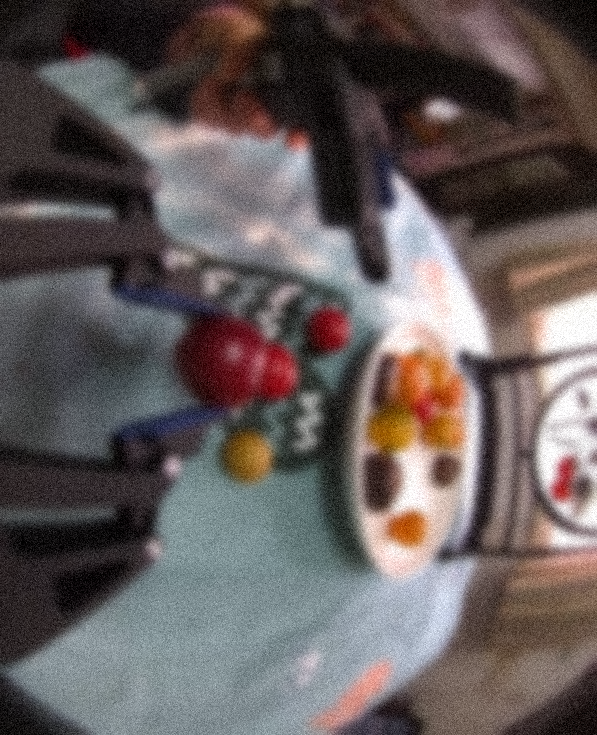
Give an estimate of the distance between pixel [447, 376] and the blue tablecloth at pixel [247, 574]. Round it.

0.26 meters

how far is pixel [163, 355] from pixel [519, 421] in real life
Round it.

0.52 meters

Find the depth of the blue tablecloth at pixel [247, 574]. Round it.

0.13 meters

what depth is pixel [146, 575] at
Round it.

0.10 meters

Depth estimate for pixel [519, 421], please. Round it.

0.37 meters

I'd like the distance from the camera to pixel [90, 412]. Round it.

0.10 meters

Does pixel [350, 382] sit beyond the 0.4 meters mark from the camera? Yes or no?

no

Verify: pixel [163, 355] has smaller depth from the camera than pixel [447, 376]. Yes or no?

yes

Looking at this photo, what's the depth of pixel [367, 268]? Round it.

0.15 meters

